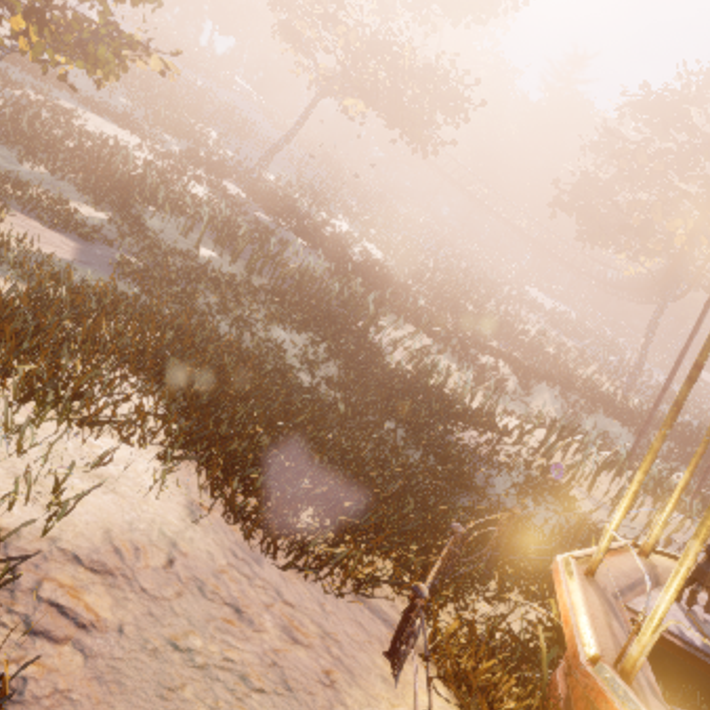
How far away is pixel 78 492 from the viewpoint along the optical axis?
501 cm

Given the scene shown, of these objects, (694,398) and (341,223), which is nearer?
(341,223)

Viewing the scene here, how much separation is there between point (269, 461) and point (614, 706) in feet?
14.3

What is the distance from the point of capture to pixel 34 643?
357 centimetres

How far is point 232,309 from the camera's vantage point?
514 inches

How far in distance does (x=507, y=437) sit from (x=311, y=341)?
4.88 meters

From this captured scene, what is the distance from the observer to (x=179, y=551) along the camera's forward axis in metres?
5.24

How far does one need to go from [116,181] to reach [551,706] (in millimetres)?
15501

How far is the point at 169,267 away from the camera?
13.0 m

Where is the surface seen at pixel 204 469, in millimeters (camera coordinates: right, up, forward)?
(-1489, -1126, 6668)

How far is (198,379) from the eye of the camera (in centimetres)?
828

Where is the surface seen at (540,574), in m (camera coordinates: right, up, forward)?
(3.01, -3.54, 10.93)

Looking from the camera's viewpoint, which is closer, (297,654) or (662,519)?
(297,654)

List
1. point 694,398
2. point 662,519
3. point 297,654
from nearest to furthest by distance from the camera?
point 297,654 → point 662,519 → point 694,398

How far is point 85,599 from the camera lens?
4.09 m

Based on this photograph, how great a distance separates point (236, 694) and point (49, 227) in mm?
11222

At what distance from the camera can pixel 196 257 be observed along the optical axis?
15.6m

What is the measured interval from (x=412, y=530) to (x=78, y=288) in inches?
212

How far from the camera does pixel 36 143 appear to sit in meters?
17.3

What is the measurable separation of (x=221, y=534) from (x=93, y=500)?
4.18ft

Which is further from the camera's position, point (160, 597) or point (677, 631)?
point (677, 631)

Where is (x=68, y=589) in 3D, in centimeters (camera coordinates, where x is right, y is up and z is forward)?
(-174, -142, 409)

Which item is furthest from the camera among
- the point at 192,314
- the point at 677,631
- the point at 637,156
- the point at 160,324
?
the point at 637,156
